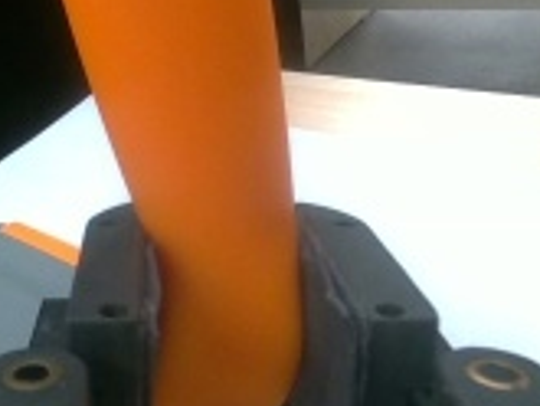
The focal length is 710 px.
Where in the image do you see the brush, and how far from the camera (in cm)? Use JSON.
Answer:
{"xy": [184, 158], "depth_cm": 8.4}

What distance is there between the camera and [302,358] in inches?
3.85

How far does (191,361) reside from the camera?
9.4 cm

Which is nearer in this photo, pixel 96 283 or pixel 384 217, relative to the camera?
pixel 96 283

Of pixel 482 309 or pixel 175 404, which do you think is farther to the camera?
pixel 482 309

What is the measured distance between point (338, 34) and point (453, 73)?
14.94 inches

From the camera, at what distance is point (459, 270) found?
33.7cm

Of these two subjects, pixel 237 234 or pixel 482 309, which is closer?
pixel 237 234

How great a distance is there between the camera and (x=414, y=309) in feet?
0.258

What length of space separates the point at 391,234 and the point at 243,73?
29.0 cm

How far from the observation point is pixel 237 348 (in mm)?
95

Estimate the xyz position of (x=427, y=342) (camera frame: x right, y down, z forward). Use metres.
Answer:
(0.016, 0.015, 0.077)

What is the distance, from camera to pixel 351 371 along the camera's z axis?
0.079 meters

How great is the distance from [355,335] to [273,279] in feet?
0.062

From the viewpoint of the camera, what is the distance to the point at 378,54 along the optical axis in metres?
2.009

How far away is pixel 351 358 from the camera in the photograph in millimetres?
79

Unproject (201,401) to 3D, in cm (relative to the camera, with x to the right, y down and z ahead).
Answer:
(-0.9, 2.7, 9.6)

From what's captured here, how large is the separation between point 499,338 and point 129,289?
0.249 metres
